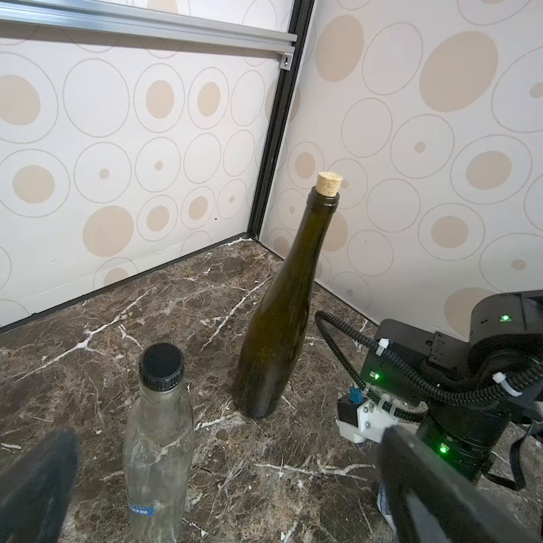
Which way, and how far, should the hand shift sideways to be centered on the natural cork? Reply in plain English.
Measured sideways from the fingers, the position of the natural cork is 96 millimeters right.
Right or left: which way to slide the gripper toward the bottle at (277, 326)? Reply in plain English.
Horizontally, the bottle at (277, 326) is offset from the gripper to the right.
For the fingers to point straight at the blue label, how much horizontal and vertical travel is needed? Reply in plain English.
The planar move that aligns the end effector with the blue label is 71 millimeters left and 214 millimeters down.
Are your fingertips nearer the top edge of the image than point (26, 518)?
Yes.
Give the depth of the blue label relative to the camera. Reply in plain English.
From where the picture was taken, the blue label is about 270 millimeters away.
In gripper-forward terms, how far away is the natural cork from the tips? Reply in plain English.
Looking down the gripper's axis, the fingertips are behind the natural cork by 221 millimeters.
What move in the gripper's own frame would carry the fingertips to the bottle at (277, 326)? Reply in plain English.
The TCP reaches the bottle at (277, 326) after a tool-frame translation of 59 millimeters right, 130 millimeters down and 229 millimeters forward.
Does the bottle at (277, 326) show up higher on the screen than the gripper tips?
Yes.
